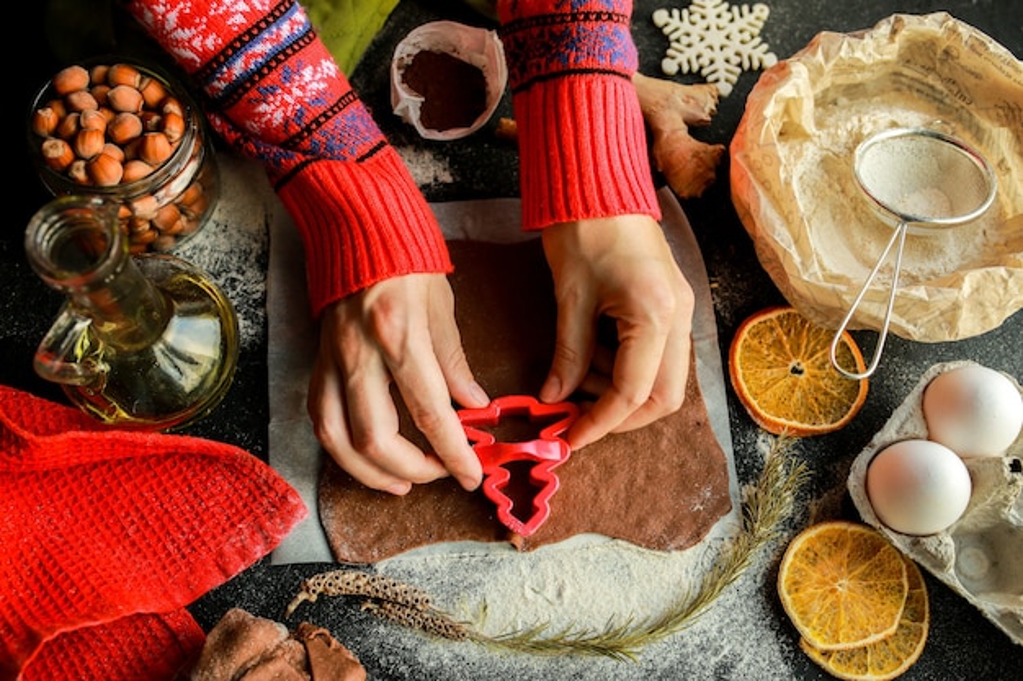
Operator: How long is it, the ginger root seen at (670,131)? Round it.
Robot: My estimate is 5 inches.
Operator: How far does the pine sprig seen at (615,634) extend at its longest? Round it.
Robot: I'd guess 11 inches.
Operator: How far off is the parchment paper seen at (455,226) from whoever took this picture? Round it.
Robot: 36 inches from the camera.
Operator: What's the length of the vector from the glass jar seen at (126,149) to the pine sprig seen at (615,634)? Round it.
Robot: My estimate is 15 inches.
